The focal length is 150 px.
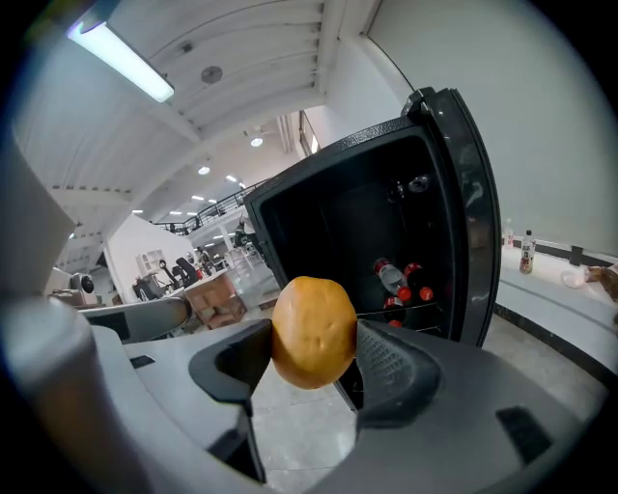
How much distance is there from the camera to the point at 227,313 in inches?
80.18

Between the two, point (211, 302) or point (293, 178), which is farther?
point (211, 302)

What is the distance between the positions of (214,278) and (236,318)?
729mm

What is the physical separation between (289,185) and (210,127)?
2643mm

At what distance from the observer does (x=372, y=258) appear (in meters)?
0.541

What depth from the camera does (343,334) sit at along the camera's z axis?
3.37 inches

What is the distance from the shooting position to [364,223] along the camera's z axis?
515 mm

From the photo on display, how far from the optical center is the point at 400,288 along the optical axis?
1.069 feet

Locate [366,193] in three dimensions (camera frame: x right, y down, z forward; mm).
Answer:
(192, -192, 479)

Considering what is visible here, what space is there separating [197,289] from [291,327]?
2437mm

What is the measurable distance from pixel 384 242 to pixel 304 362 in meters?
0.517

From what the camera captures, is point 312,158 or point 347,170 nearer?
point 312,158

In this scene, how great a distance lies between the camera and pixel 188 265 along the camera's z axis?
7.354 feet

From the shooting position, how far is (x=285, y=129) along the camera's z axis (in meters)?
5.101

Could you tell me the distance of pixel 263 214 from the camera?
298 mm

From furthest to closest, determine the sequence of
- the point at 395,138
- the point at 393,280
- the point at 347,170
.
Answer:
the point at 393,280 > the point at 347,170 > the point at 395,138

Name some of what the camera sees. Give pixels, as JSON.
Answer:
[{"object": "fridge door", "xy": [473, 223]}]

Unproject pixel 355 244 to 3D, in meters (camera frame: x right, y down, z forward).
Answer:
(0.171, -0.013, 0.552)
